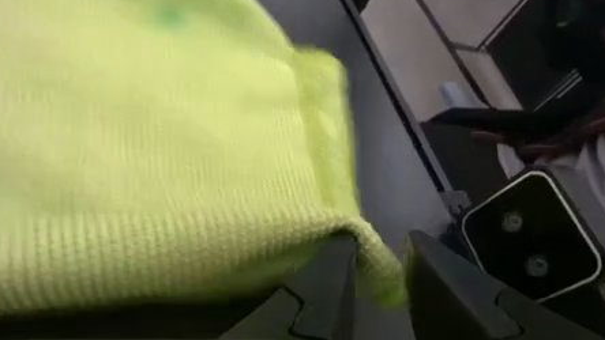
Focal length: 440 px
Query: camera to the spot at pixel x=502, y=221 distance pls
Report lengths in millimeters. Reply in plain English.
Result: The estimated depth of the spot at pixel x=502, y=221 from the camera is 160 millimeters.
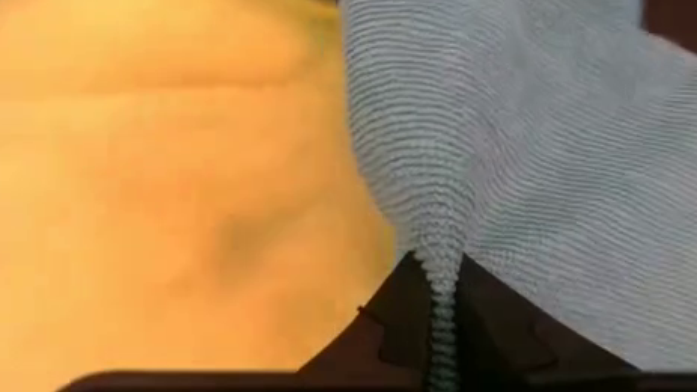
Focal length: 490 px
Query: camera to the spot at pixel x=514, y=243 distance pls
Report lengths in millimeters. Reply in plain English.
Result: The estimated depth of the spot at pixel x=514, y=243 from the camera is 136 millimeters.
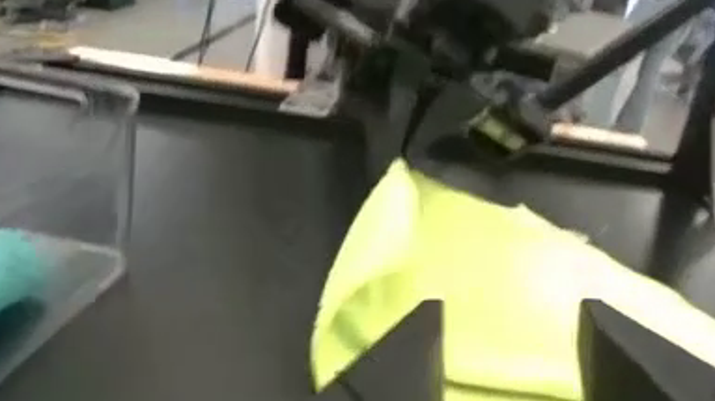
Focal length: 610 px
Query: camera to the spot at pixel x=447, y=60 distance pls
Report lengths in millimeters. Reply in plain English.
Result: The estimated depth of the spot at pixel x=447, y=60 from the camera is 356 millimeters.
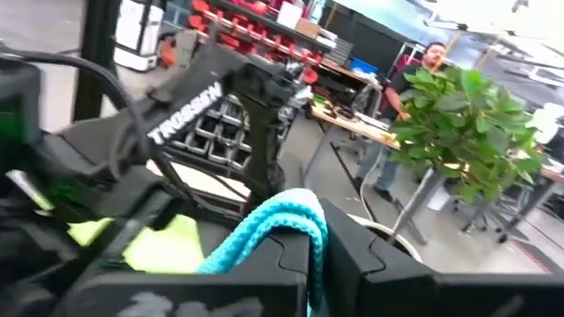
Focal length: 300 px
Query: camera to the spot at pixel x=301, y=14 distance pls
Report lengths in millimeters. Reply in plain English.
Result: The estimated depth of the spot at pixel x=301, y=14 from the camera is 1874 millimeters.
